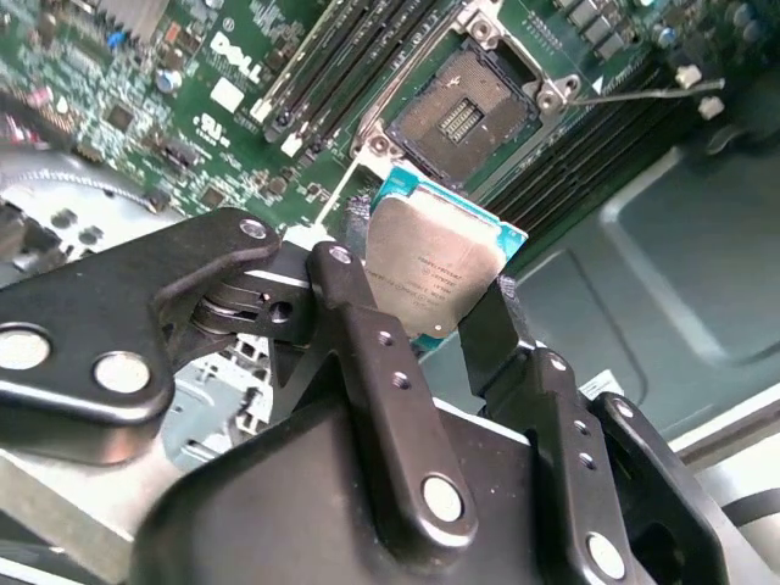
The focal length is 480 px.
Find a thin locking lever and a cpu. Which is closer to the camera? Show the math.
Thin locking lever: pixel (659, 94), depth ≈ 22.3 cm
Cpu: pixel (433, 274), depth ≈ 14.6 cm
Comparison: 14.6 < 22.3
Closer: cpu
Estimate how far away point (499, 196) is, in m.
0.262
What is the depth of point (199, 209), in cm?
27.2
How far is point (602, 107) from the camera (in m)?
0.237
